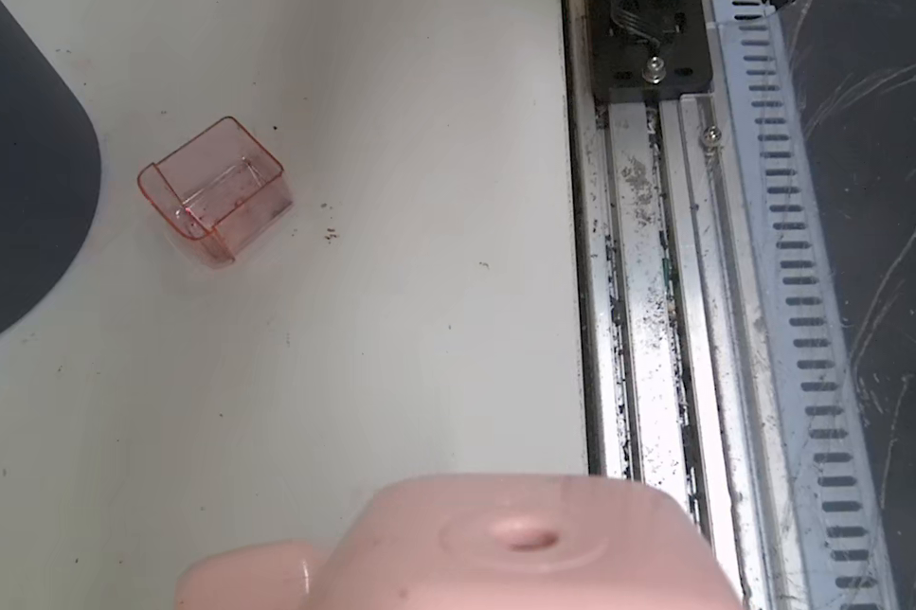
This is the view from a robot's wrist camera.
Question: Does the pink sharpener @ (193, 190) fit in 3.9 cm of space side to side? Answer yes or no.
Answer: No.

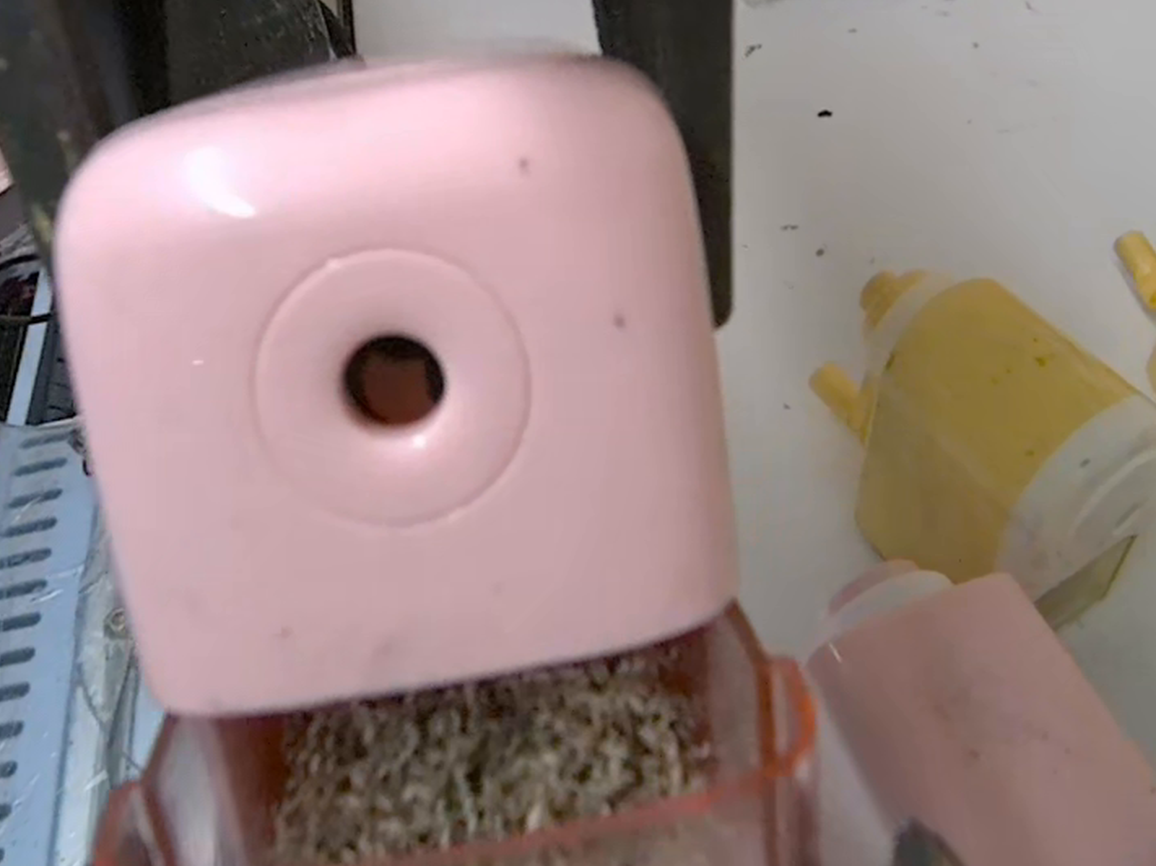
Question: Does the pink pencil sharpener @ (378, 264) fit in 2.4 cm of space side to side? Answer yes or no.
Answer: No.

